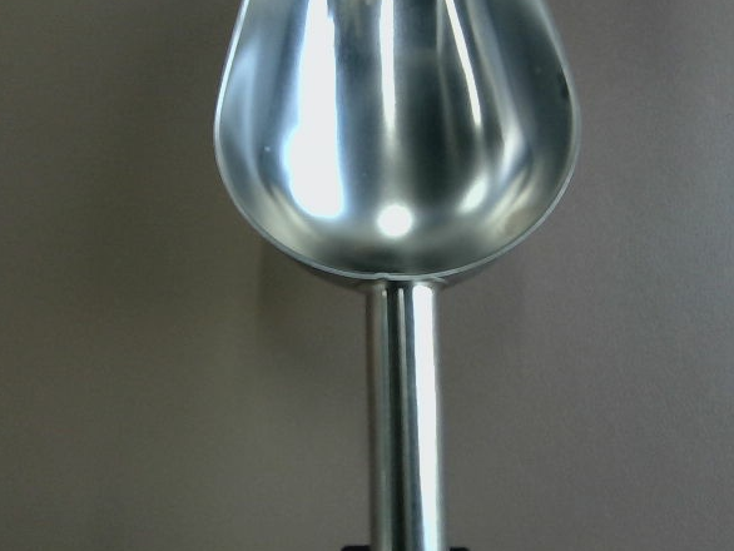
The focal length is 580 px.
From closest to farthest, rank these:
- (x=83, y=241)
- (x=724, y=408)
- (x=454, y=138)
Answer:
(x=454, y=138) < (x=724, y=408) < (x=83, y=241)

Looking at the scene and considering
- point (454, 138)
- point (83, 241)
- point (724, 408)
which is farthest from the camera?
point (83, 241)

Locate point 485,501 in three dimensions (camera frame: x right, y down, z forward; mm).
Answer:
(40, 76, 196)

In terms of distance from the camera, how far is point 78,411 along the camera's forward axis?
21.0cm

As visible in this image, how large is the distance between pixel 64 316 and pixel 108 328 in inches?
0.71

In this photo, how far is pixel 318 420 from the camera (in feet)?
0.67

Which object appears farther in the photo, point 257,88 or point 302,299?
point 302,299

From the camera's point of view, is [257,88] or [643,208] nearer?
[257,88]

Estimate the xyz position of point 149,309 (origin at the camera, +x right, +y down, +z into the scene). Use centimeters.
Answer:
(-8.0, 1.3, 21.1)

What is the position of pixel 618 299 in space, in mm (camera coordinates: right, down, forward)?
(85, 8, 198)

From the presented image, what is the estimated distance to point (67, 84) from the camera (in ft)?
0.72

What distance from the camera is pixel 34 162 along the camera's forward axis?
0.719 ft

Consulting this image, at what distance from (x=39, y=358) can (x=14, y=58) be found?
11.8 cm

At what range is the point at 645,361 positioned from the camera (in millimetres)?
196

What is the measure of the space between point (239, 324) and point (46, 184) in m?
0.09

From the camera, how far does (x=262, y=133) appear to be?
0.15 meters

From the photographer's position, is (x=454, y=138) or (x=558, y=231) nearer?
(x=454, y=138)

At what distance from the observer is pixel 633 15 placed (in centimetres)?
20.5

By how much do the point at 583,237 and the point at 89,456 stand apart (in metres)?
0.19

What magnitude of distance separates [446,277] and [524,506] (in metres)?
0.12

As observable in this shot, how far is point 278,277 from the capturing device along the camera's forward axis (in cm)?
20.8

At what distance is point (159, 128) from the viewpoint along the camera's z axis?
0.22 metres

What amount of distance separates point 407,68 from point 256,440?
0.439 ft
